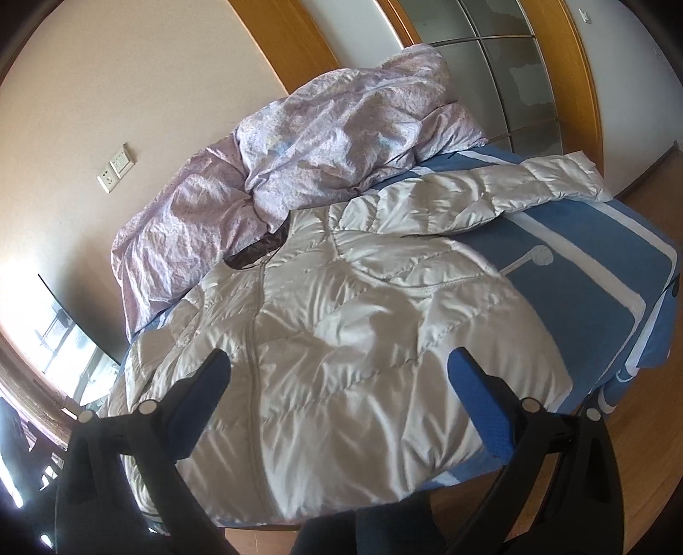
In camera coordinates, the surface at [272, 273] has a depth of 47 cm.
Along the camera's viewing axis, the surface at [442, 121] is 52 cm out.
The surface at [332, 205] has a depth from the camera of 54 cm.
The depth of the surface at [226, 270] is 55 cm.
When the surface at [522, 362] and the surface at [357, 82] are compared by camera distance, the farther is the surface at [357, 82].
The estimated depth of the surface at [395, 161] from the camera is 57 cm.
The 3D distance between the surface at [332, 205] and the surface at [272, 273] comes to 19 cm.
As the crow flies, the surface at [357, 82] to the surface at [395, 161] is 22 cm.
